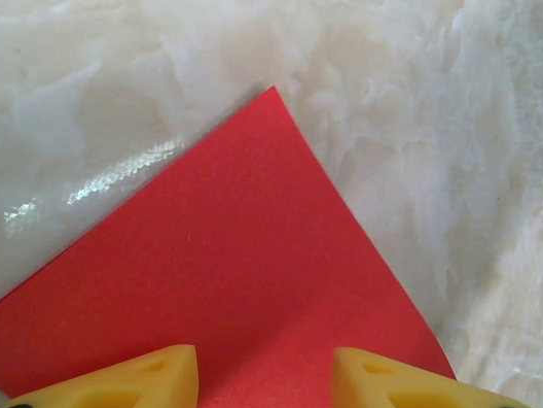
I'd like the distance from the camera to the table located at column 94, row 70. Around 3.3 inches.
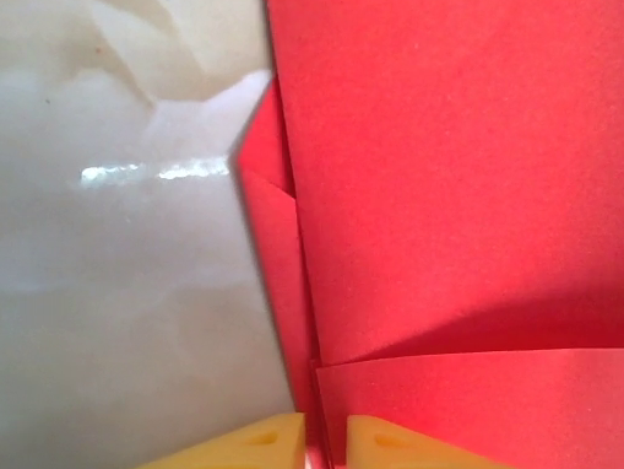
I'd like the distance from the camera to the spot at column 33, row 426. Around 2.7 inches.
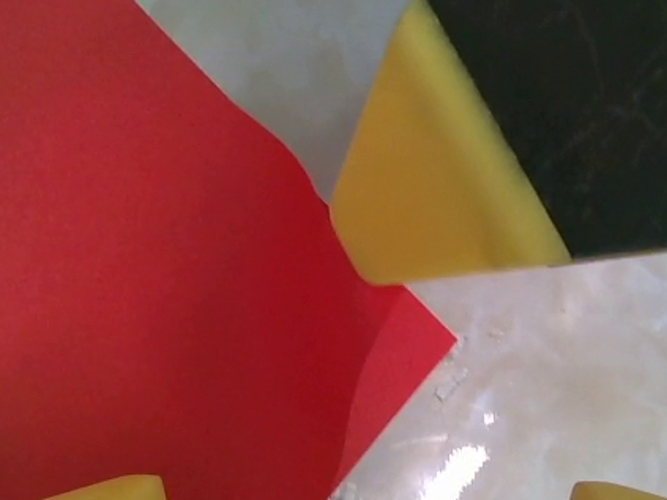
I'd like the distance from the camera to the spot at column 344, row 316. Around 6.0 inches.
